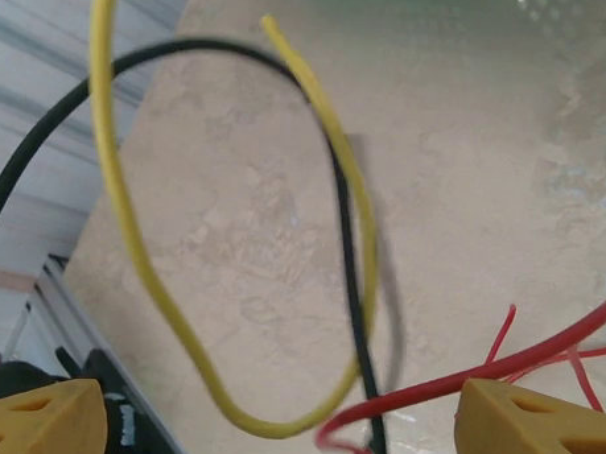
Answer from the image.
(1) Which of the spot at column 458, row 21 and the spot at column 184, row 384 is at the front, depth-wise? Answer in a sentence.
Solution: The nearer one is the spot at column 458, row 21.
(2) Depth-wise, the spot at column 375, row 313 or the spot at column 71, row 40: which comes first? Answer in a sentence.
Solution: The spot at column 375, row 313 is in front.
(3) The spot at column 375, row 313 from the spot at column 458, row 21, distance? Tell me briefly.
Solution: roughly 21 centimeters
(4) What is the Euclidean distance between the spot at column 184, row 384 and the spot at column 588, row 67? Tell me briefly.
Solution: 38 centimeters
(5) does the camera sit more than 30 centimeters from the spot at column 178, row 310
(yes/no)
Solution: yes
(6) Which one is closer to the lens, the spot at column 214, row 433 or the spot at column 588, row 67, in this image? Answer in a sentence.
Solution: The spot at column 588, row 67 is the nearer one.
